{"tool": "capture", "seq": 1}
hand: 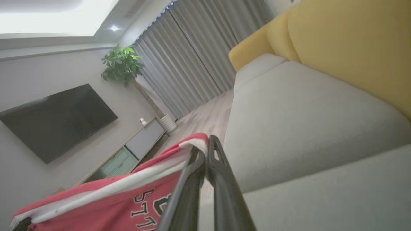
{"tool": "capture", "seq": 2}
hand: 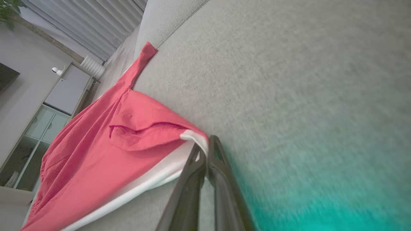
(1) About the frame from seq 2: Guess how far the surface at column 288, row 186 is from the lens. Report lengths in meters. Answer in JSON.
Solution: {"value_m": 0.07}
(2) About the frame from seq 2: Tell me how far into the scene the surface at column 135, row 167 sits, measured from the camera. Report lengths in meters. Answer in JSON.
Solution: {"value_m": 0.13}
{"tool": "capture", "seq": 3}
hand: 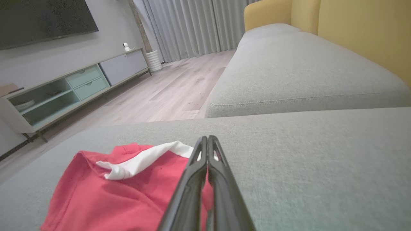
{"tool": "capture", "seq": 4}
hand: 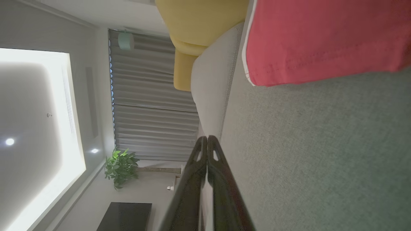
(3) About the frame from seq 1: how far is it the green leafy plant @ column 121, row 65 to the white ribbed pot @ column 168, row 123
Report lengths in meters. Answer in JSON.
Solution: {"value_m": 1.37}
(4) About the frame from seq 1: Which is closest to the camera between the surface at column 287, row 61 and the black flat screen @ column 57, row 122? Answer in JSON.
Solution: {"value": "surface at column 287, row 61"}
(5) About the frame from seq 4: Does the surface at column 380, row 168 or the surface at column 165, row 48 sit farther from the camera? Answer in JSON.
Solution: {"value": "surface at column 165, row 48"}
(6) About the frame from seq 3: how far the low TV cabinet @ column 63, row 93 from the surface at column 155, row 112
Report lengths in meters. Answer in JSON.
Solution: {"value_m": 1.11}
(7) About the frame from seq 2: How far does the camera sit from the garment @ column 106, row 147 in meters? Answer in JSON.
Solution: {"value_m": 0.18}
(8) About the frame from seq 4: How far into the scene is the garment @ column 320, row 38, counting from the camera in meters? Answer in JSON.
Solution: {"value_m": 0.10}
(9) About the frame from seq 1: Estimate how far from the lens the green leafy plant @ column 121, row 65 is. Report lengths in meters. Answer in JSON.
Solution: {"value_m": 2.88}
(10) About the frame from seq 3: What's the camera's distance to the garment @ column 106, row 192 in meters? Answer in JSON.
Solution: {"value_m": 0.13}
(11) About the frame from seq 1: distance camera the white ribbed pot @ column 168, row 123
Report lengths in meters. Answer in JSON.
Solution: {"value_m": 3.40}
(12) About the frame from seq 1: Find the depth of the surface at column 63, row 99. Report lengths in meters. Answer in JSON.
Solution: {"value_m": 2.06}
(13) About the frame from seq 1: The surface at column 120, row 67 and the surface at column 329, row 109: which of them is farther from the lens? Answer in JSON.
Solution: {"value": "surface at column 120, row 67"}
